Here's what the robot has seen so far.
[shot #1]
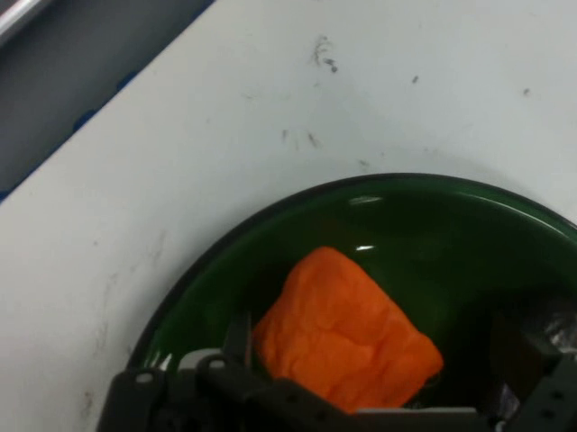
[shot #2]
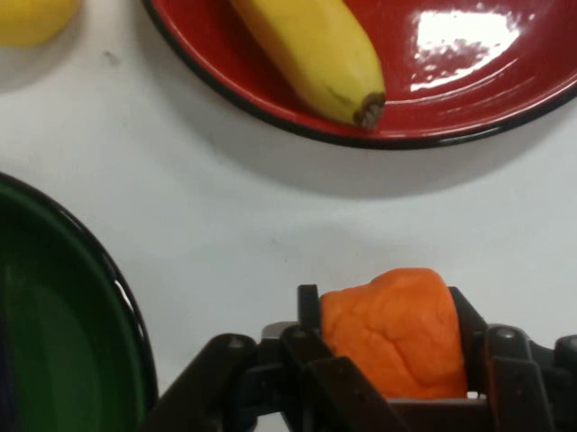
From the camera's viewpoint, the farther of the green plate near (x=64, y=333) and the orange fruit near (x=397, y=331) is the green plate.
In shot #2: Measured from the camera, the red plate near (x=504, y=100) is 9 inches away.
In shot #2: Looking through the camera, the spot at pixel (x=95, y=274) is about 9 inches away.
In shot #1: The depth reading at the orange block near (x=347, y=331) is 7 inches.
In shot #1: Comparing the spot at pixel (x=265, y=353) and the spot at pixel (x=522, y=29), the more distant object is the spot at pixel (x=522, y=29).
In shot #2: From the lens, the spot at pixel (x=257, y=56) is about 10 inches away.
